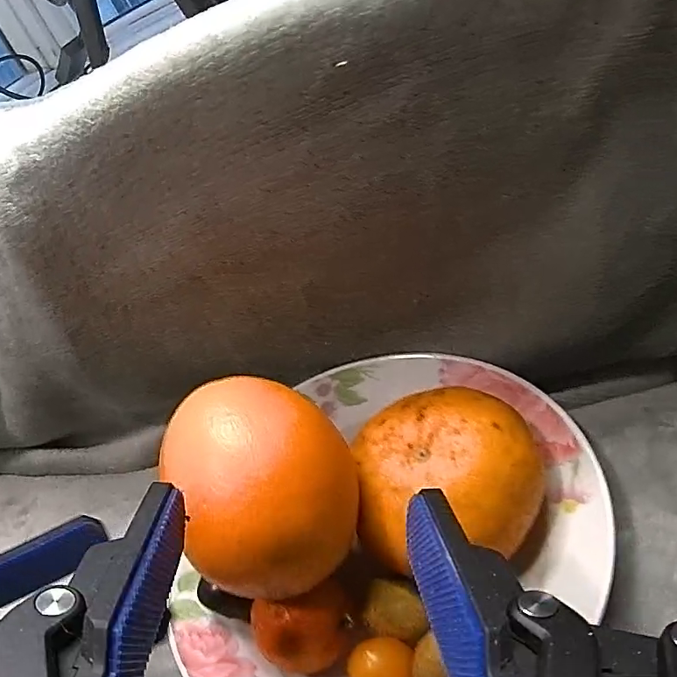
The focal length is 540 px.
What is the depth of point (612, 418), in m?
0.207
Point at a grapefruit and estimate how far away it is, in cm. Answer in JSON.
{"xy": [260, 483], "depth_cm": 15.0}
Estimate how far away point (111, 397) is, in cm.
28.1
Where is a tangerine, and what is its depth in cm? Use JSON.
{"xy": [300, 633], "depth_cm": 16.7}
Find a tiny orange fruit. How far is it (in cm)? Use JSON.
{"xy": [381, 668], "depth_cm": 15.4}
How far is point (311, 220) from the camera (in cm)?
18.5
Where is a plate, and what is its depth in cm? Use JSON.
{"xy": [592, 526], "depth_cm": 15.9}
